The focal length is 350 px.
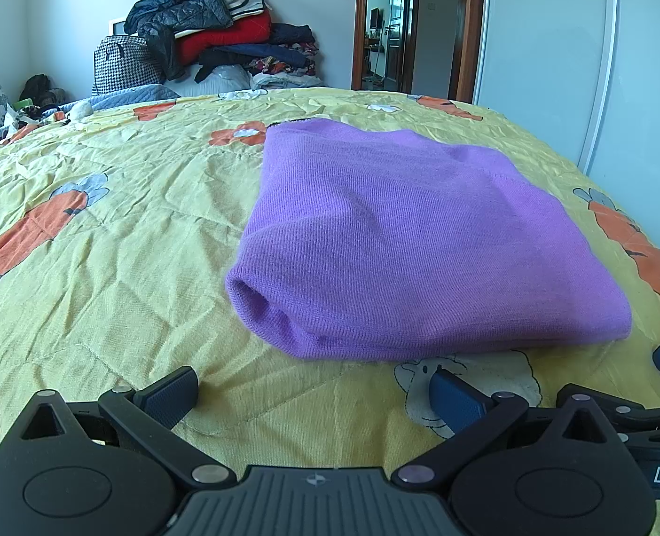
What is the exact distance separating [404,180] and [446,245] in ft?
0.198

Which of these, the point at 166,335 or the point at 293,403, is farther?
the point at 166,335

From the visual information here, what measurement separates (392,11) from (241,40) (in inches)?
114.27

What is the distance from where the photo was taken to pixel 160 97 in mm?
890

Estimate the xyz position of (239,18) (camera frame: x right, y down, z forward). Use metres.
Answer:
(-0.471, -1.384, 1.521)

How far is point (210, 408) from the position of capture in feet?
0.432

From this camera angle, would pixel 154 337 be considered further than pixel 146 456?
Yes

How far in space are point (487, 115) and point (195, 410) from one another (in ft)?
2.361

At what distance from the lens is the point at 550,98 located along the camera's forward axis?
773mm

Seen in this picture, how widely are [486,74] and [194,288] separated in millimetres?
1436

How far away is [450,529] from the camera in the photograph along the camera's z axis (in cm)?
4.1

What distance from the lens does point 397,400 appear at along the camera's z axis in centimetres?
13.9

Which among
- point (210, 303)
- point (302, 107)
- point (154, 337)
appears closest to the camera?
point (154, 337)

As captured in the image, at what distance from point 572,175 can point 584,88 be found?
491 mm

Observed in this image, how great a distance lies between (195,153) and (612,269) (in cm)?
42.3

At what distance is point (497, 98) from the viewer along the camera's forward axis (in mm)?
1102

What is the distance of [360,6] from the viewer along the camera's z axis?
1910 millimetres

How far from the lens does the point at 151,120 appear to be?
516 mm

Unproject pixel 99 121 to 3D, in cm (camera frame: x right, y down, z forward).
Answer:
(-47.6, -31.8, 57.1)

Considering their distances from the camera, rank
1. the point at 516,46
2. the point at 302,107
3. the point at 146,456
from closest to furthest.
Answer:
1. the point at 146,456
2. the point at 302,107
3. the point at 516,46

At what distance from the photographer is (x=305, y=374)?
148 mm

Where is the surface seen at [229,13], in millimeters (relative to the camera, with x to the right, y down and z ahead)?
(-517, -1386, 1471)
